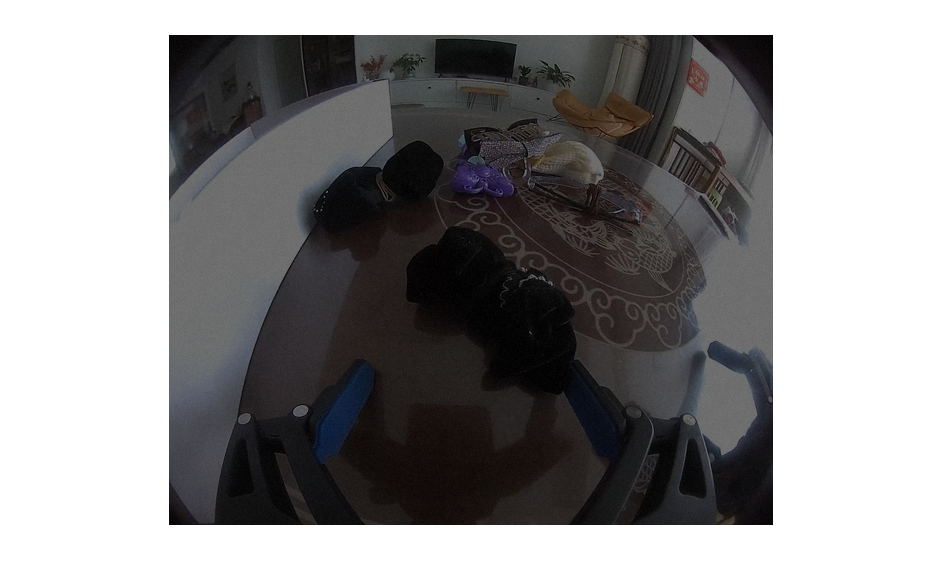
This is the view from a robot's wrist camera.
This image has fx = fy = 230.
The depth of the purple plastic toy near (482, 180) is 18.3 centimeters.
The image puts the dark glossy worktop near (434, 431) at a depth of 10.2 centimeters.
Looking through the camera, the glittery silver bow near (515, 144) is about 17.1 centimeters away.
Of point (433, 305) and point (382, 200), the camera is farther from point (382, 200).
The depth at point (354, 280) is 14.6 centimeters.
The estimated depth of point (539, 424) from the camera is 10.5 centimeters.
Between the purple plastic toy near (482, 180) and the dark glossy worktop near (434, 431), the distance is 18.9 centimeters.
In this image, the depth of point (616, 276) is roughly 16.1 centimeters.
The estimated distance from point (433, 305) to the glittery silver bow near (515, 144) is 15.8 centimeters.
